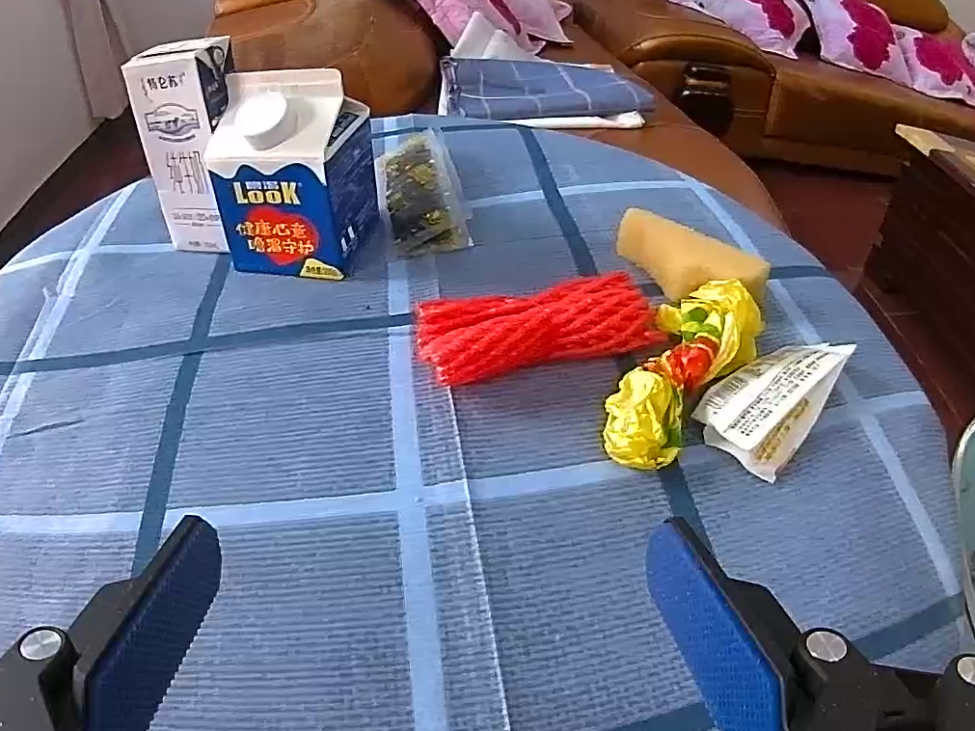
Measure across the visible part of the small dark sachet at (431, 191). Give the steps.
Real span ≈ 4.8 cm
Endpoints: (384, 204), (459, 184)
Apparent span = √((459 - 384)² + (204 - 184)²) = 78 px
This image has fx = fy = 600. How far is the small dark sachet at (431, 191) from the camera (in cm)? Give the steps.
Depth = focal length × real span / apparent span = 600 × 4.8 / 78 = 36.9 cm
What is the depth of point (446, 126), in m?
0.45
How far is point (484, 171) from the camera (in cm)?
39.8
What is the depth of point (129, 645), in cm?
7.2
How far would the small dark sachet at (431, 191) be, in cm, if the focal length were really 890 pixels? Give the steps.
Depth = focal length × real span / apparent span = 890 × 4.8 / 78 = 54.8 cm
